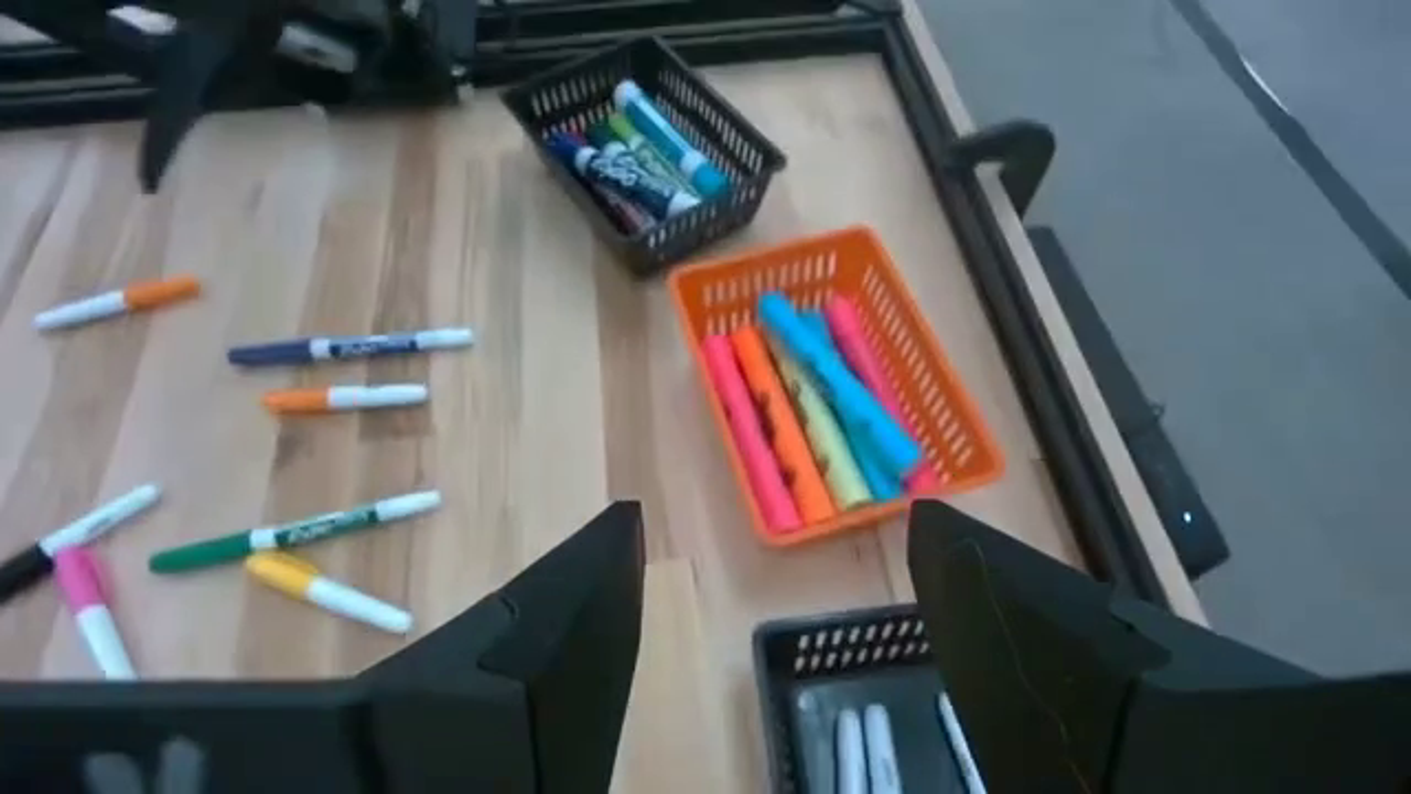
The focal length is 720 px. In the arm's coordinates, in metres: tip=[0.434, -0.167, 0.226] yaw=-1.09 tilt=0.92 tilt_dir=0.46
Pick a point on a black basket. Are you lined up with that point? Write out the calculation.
Black basket: at (556, 102)
Going straight down, the gripper lands at: (716, 731)
Offset right in the picture: about -0.105 m
Offset up in the picture: about 0.370 m
Picture right, in the arm's axes = (cos(yaw), sin(yaw)) = (cos(-1.09), sin(-1.09)) = (0.462, -0.887)
Picture up, in the arm's axes = (-sin(yaw), cos(yaw)) = (0.887, 0.462)
Move = offset right * picture right + offset up * picture up = -0.105 * (0.462, -0.887) + 0.370 * (0.887, 0.462) = (0.280, 0.264) m
New position = tip + move = (0.434, -0.167) + (0.280, 0.264) = (0.714, 0.097) m
Length of the move = sqrt(0.280^2 + 0.264^2) = 0.385 m
Lined up (within 0.02 m)? 0.385 >= 0.02, so no
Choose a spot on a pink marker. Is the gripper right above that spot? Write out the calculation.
Pink marker: at (728, 367)
Going straight down, the gripper lands at: (716, 731)
Offset right in the picture: about 0.006 m
Offset up in the picture: about 0.174 m
Picture right, in the arm's axes = (cos(yaw), sin(yaw)) = (cos(-1.09), sin(-1.09)) = (0.462, -0.887)
Picture up, in the arm's axes = (-sin(yaw), cos(yaw)) = (0.887, 0.462)
Move = offset right * picture right + offset up * picture up = 0.006 * (0.462, -0.887) + 0.174 * (0.887, 0.462) = (0.157, 0.075) m
New position = tip + move = (0.434, -0.167) + (0.157, 0.075) = (0.591, -0.092) m
Length of the move = sqrt(0.157^2 + 0.075^2) = 0.174 m
Lined up (within 0.02 m)? 0.174 >= 0.02, so no
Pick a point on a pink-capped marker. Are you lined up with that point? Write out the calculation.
Pink-capped marker: at (76, 570)
Going straight down, the gripper lands at: (716, 731)
Offset right in the picture: about -0.303 m
Offset up in the picture: about 0.068 m
Picture right, in the arm's axes = (cos(yaw), sin(yaw)) = (cos(-1.09), sin(-1.09)) = (0.462, -0.887)
Picture up, in the arm's axes = (-sin(yaw), cos(yaw)) = (0.887, 0.462)
Move = offset right * picture right + offset up * picture up = -0.303 * (0.462, -0.887) + 0.068 * (0.887, 0.462) = (-0.080, 0.300) m
New position = tip + move = (0.434, -0.167) + (-0.080, 0.300) = (0.354, 0.133) m
Length of the move = sqrt((-0.080)^2 + 0.300^2) = 0.310 m
Lined up (within 0.02 m)? 0.310 >= 0.02, so no
